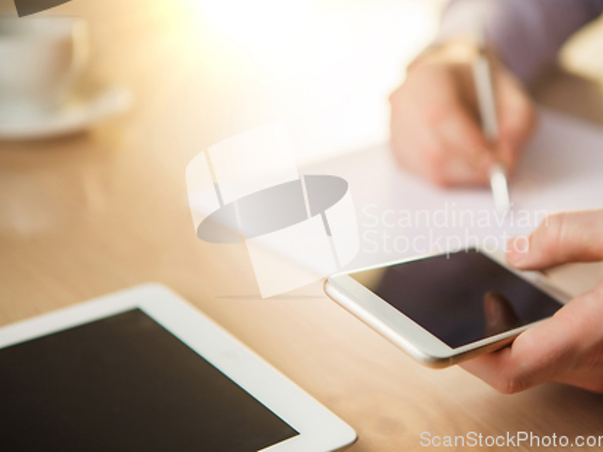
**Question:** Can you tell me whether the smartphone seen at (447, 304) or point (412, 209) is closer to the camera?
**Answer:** Of the smartphone seen at (447, 304) and point (412, 209), nearest the camera position is the smartphone seen at (447, 304).

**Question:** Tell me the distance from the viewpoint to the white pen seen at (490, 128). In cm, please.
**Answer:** The white pen seen at (490, 128) is at a depth of 76.5 cm.

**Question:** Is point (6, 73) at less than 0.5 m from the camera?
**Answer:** No.

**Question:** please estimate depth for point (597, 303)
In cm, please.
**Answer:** The camera sees point (597, 303) at a depth of 51.5 cm.

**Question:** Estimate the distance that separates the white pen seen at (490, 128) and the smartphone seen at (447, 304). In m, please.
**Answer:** The actual distance between the white pen seen at (490, 128) and the smartphone seen at (447, 304) is close to 0.268 m.

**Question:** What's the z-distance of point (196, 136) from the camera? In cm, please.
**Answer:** Point (196, 136) sits 77.8 cm from the camera.

